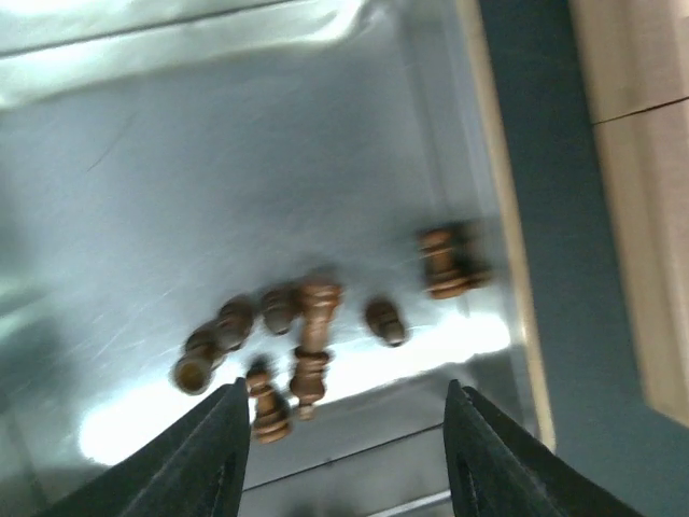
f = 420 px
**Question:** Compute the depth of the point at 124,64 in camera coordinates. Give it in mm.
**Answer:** 150

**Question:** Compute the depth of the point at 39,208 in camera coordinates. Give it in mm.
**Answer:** 150

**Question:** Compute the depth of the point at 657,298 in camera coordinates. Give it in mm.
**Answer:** 181

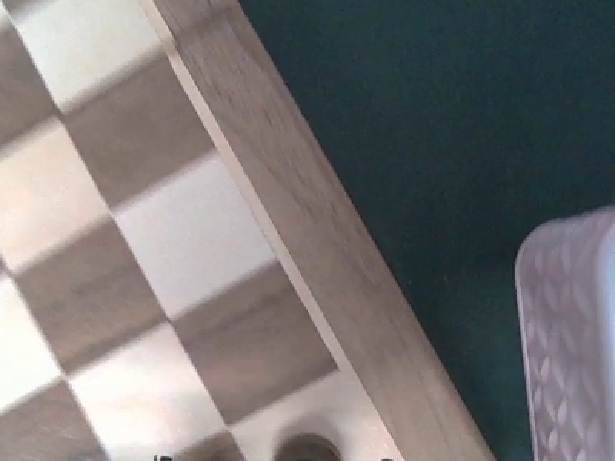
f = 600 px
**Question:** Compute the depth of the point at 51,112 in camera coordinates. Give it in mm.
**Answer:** 149

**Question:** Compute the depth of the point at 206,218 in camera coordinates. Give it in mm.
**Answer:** 145

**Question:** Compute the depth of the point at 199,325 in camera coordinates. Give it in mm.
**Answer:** 143

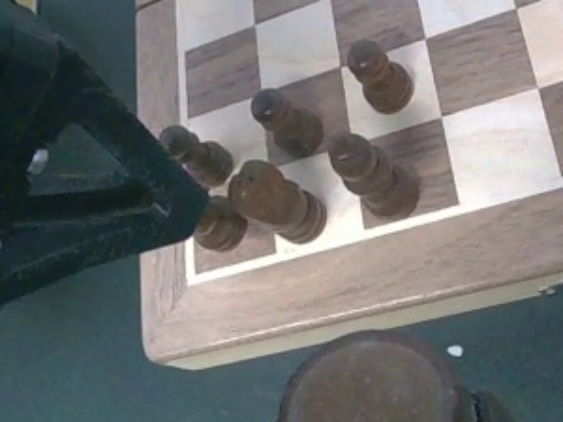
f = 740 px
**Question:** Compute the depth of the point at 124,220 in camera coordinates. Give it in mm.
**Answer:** 188

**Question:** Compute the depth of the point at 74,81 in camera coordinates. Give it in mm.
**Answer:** 145

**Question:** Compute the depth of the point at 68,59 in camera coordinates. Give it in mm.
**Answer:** 141

